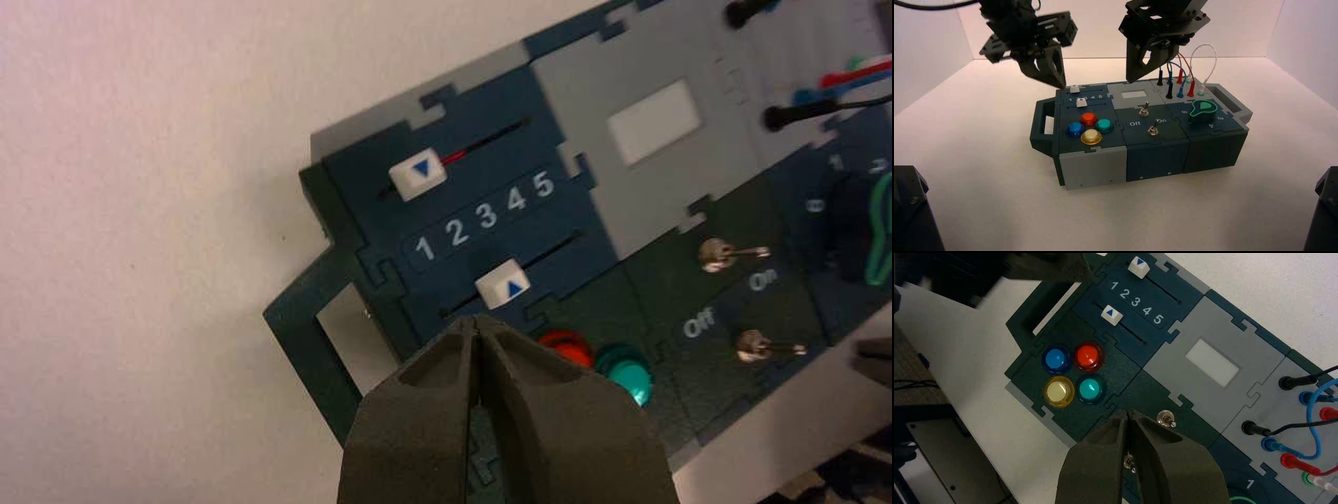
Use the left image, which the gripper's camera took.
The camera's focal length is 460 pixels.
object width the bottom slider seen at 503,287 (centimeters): 2.0
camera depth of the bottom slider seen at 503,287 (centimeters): 18.0
